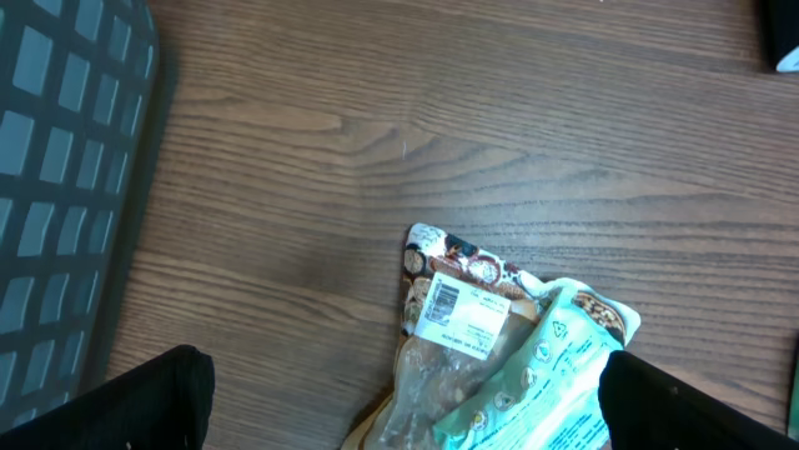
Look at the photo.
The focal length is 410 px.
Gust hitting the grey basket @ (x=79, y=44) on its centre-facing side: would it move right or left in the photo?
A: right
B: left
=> B
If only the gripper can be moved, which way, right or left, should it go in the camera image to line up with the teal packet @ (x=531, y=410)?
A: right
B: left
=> A
